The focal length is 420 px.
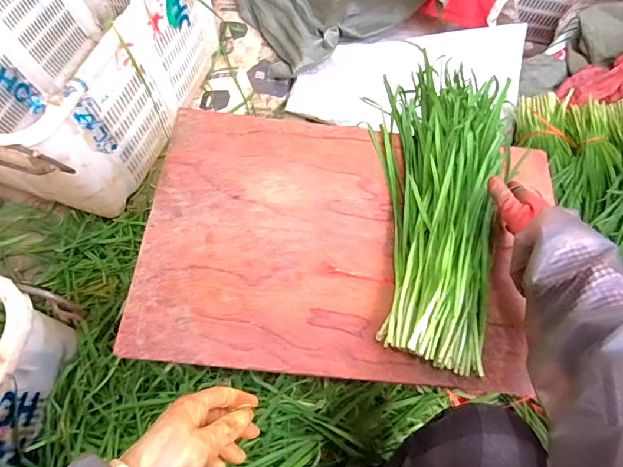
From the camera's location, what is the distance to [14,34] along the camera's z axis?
3.430 ft

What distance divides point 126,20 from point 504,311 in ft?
2.648

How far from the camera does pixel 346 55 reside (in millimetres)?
1181

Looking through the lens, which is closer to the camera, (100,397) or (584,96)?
(100,397)

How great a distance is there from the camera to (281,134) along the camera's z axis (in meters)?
0.661

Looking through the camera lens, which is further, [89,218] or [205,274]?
[89,218]

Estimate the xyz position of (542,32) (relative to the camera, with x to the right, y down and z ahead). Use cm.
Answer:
(70.8, -61.6, 130.3)

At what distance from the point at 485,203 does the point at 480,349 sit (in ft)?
0.631

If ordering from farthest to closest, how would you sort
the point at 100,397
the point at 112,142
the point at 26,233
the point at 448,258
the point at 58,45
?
the point at 58,45
the point at 26,233
the point at 112,142
the point at 100,397
the point at 448,258

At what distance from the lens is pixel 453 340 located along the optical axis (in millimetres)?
518

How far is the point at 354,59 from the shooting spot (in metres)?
1.180

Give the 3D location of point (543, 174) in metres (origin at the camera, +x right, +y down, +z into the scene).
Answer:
(0.368, -0.093, 0.674)

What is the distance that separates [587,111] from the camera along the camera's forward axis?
99.1cm

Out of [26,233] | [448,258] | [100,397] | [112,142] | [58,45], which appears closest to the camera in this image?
[448,258]

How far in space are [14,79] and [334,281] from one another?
1008mm

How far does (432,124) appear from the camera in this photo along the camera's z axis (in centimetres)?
64.9

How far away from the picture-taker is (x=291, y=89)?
1136mm

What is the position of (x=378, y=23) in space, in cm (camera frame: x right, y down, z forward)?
(19.2, -60.2, 121.9)

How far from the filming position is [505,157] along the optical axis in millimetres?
677

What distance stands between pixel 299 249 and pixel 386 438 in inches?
13.18

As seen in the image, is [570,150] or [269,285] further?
[570,150]

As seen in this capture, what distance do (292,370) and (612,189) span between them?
74.3 cm

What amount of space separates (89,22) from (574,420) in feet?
4.731
